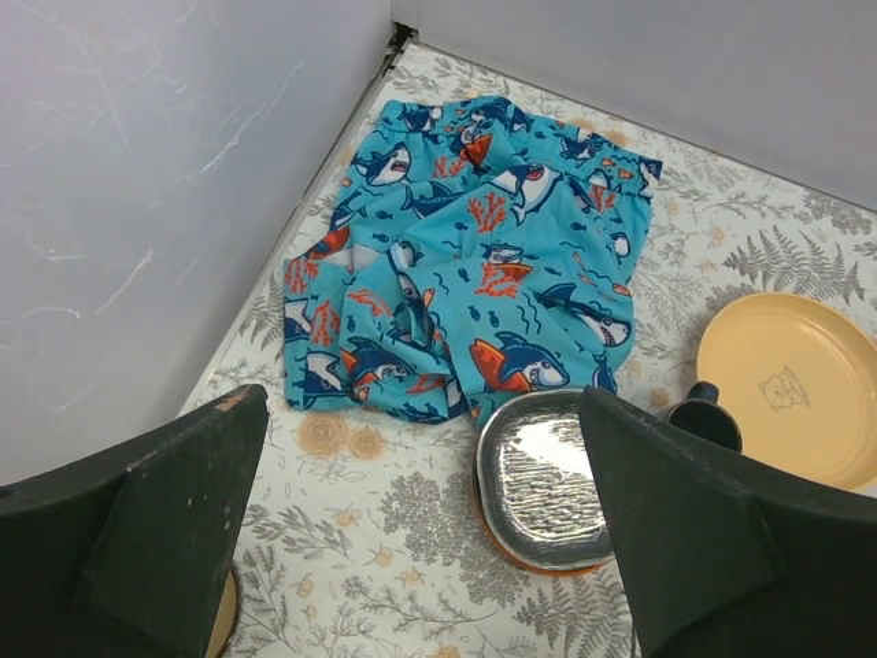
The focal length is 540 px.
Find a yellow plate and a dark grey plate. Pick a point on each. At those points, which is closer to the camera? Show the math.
Yellow plate: at (789, 363), depth ≈ 53.5 cm
Dark grey plate: at (540, 503), depth ≈ 45.4 cm
Depths: 45.4 < 53.5
Answer: dark grey plate
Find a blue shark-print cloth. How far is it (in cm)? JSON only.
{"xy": [463, 281], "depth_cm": 47.0}
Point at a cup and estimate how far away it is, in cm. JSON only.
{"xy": [699, 414], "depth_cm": 44.4}
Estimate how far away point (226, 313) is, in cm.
53.4
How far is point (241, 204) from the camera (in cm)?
48.7
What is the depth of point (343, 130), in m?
0.616
